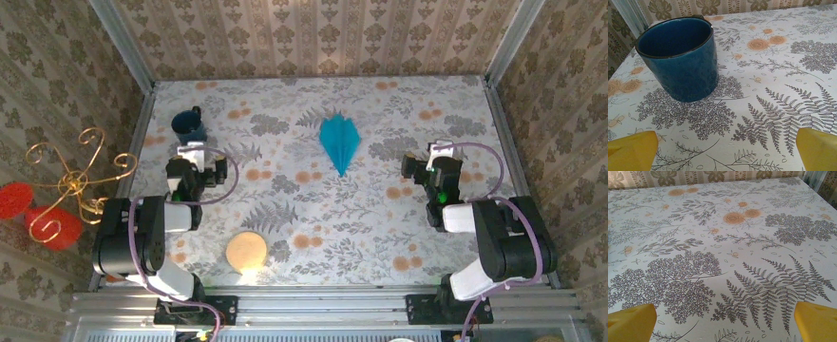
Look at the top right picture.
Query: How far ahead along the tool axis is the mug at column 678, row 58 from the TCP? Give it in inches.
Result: Approximately 2.6 inches.
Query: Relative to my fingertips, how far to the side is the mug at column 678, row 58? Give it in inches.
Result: Looks like 1.9 inches to the left.
